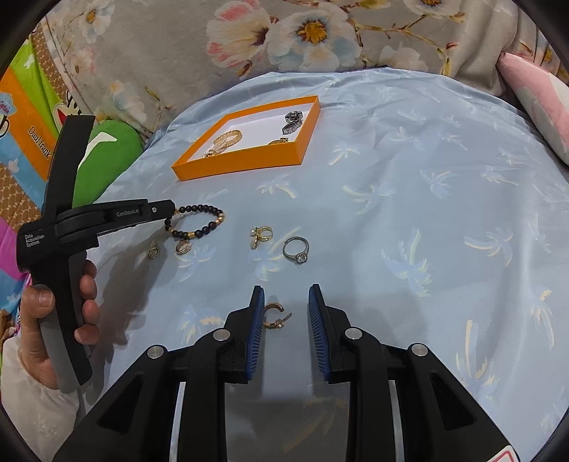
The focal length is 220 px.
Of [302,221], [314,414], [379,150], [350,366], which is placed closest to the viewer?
[350,366]

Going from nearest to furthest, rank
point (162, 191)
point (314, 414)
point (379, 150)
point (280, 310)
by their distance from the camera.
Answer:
point (314, 414) → point (280, 310) → point (379, 150) → point (162, 191)

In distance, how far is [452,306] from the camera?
4.12 inches

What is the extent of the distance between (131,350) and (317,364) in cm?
15.9

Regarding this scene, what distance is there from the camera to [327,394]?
9.7 cm

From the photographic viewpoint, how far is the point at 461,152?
200mm

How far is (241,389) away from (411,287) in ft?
0.406

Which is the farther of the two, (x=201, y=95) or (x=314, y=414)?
(x=201, y=95)

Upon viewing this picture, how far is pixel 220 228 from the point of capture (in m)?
0.213

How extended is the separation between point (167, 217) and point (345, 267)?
18.9cm

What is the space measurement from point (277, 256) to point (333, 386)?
4.07 inches

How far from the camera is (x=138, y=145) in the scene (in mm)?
557

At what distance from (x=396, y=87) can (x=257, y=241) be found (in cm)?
39.4

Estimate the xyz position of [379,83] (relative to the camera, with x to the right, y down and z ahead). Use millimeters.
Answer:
(186, -310, 329)

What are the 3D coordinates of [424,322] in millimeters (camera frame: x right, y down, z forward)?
(83, 50, 106)

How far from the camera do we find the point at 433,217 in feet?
0.499

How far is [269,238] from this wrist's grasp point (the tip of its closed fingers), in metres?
0.068

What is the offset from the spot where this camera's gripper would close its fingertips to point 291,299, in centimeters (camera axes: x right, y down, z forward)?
(0.2, 0.4, 1.4)

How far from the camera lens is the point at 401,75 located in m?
0.354

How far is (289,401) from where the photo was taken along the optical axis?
0.323 feet

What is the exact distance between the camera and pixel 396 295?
12.3 cm

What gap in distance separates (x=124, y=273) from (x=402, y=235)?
29.2cm

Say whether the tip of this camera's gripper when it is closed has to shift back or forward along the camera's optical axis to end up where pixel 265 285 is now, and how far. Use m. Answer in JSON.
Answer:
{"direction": "forward", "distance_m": 0.026}

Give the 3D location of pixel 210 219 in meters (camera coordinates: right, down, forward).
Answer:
(-0.082, -0.021, 0.228)

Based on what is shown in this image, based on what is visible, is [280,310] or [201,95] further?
[201,95]

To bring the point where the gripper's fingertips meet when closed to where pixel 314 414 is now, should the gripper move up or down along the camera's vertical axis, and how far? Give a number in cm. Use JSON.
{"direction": "down", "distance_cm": 5.8}

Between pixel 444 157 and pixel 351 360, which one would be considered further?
pixel 444 157
